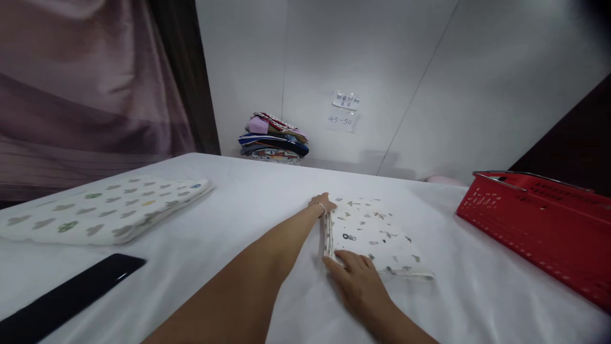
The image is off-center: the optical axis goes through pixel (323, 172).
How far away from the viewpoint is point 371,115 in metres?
1.248

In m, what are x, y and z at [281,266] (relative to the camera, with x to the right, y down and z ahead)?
(-0.062, 0.182, 0.217)

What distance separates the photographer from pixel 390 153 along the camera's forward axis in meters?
1.496

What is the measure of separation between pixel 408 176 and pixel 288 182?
1.546 m

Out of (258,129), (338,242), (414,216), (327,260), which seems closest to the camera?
(327,260)

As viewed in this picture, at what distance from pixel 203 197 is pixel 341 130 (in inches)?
45.56

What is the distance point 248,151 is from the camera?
3.316 ft

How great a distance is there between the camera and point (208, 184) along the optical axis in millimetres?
508

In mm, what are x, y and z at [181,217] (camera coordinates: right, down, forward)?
(-401, 166, 416)

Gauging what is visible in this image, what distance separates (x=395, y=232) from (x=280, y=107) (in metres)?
1.250

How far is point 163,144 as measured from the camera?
1163 millimetres

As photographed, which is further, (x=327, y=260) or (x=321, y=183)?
(x=321, y=183)

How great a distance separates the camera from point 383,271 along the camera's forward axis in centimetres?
30.8

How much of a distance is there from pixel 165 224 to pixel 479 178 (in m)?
0.986

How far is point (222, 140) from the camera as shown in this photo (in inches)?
48.51

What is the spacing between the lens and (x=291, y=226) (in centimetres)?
28.3

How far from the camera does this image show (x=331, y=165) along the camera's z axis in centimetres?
153.9

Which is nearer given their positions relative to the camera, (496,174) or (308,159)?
(496,174)

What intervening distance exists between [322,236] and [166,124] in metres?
1.620

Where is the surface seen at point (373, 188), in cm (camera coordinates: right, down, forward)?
(22.6, 9.8, 68.1)

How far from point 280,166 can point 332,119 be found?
767mm

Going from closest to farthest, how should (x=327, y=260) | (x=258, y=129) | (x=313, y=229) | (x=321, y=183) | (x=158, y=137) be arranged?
(x=327, y=260), (x=313, y=229), (x=321, y=183), (x=258, y=129), (x=158, y=137)

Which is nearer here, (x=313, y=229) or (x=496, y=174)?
(x=313, y=229)
